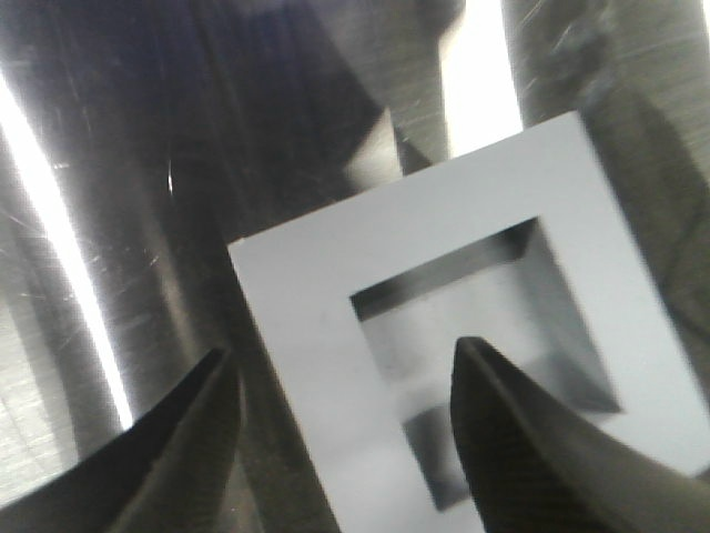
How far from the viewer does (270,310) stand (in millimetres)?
120

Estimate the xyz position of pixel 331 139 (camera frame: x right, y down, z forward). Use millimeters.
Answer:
(-4, -39, 206)

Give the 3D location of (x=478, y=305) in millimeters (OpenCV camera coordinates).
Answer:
(34, 16, 139)

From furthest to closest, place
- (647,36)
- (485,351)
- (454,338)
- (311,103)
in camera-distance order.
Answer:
1. (647,36)
2. (311,103)
3. (454,338)
4. (485,351)

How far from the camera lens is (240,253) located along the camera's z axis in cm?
12.1

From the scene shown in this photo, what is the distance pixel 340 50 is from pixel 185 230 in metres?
0.09

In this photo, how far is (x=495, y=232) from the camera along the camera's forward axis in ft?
0.43

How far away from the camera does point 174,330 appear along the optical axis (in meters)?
0.19

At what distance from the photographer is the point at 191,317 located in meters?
0.19

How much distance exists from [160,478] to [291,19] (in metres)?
0.17

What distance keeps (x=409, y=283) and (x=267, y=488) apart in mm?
99

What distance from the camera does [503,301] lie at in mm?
140

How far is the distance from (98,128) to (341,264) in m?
0.12

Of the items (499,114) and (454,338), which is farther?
(499,114)

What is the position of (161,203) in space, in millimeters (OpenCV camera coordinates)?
(-63, -14, 191)

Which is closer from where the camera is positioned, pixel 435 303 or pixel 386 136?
pixel 435 303

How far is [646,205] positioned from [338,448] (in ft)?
0.56

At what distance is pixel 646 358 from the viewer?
13.1 centimetres

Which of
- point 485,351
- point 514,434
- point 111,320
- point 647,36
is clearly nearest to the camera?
point 514,434

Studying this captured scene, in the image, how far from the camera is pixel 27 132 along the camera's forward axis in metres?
0.19

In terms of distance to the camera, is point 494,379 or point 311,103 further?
point 311,103

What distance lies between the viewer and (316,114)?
0.674ft
